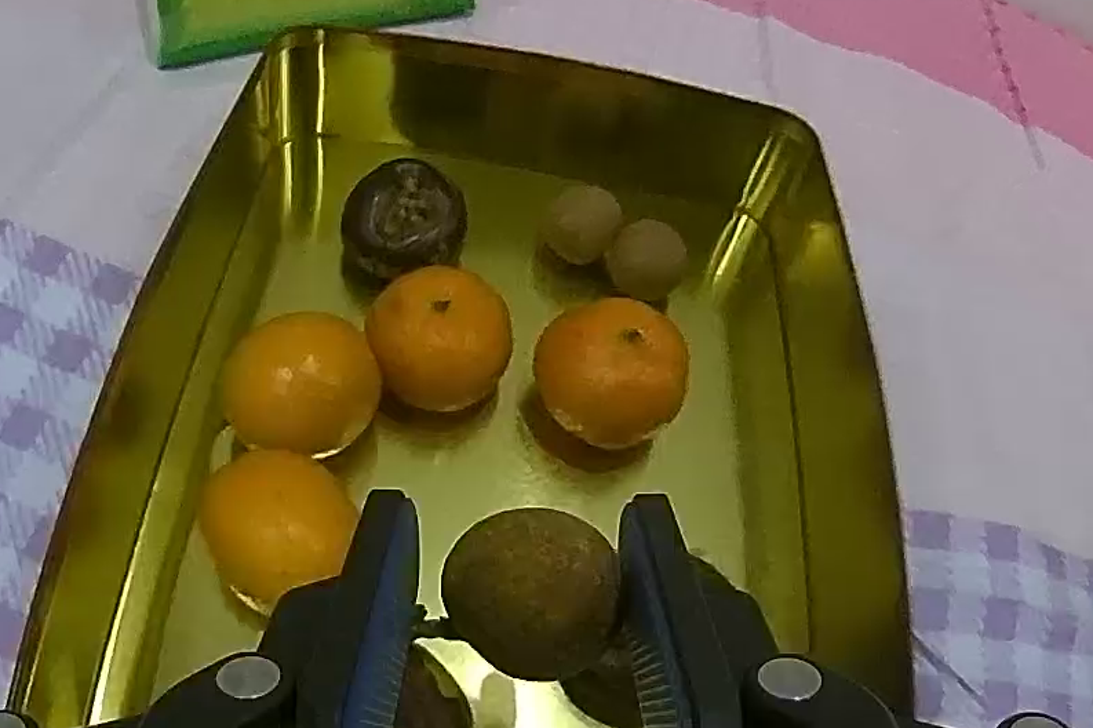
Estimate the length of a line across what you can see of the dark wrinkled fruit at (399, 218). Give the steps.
Real size: about 3.8 cm
Opposite edges: (342, 237), (464, 198)
Apparent size = sqrt((464 - 342)^2 + (237 - 198)^2) = 128 px
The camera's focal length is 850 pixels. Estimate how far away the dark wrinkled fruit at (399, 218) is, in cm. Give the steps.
Distance from the camera = focal length * real size / apparent size = 850 * 3.8 / 128 = 25.2 cm
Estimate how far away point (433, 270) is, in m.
0.223
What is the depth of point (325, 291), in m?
0.247
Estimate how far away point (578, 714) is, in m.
0.184
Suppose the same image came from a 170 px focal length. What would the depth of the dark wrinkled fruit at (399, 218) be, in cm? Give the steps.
Distance from the camera = focal length * real size / apparent size = 170 * 3.8 / 128 = 5.0 cm
